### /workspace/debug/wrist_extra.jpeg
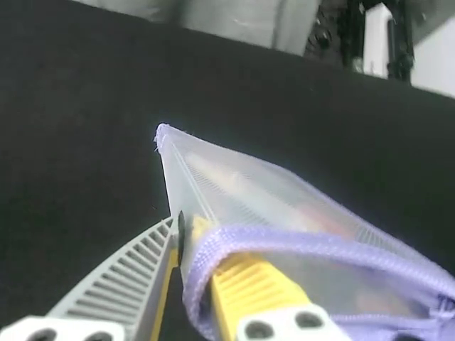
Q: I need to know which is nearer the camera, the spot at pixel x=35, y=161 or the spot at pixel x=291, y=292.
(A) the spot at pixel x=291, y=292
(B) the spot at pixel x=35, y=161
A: A
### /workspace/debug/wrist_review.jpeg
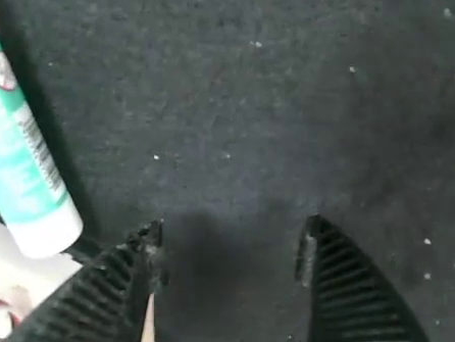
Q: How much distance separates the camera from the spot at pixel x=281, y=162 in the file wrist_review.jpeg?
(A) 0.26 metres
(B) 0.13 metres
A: B
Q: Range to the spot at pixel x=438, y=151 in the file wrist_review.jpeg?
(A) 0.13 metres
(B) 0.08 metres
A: A
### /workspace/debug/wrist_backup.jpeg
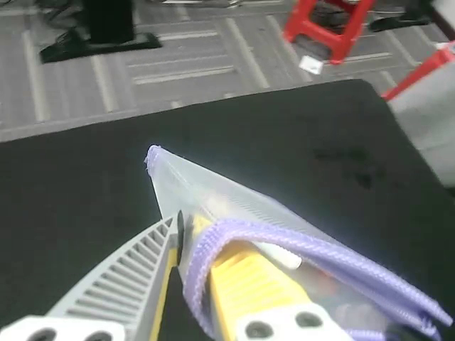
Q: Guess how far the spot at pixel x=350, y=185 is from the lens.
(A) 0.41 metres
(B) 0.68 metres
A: A
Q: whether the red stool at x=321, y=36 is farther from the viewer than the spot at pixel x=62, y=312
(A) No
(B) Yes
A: B
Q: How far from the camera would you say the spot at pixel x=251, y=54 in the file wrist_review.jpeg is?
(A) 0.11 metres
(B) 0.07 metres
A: A
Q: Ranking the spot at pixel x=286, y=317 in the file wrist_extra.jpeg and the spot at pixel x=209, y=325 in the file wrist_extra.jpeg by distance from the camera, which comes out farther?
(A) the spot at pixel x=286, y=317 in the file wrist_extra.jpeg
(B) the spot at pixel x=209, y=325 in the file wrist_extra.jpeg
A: B
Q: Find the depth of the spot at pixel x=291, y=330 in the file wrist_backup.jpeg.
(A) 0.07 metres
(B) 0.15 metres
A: A
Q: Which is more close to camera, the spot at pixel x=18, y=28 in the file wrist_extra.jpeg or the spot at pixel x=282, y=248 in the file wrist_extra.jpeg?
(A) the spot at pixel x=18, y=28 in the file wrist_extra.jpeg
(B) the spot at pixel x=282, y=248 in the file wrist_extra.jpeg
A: B
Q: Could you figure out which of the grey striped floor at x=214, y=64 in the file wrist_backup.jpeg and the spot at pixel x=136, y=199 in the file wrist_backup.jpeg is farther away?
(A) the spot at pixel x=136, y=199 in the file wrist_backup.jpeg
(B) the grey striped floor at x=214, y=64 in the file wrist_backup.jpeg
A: B
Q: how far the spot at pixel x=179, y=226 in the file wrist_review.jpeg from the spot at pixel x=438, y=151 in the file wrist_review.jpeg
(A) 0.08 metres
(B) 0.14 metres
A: A
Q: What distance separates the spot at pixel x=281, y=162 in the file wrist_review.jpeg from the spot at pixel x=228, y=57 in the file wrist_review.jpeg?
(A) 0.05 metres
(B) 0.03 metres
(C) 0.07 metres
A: B
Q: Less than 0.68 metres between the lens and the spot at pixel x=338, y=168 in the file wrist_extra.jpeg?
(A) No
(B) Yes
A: B
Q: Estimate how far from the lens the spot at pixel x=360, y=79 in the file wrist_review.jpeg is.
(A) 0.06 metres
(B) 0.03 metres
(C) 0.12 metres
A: C
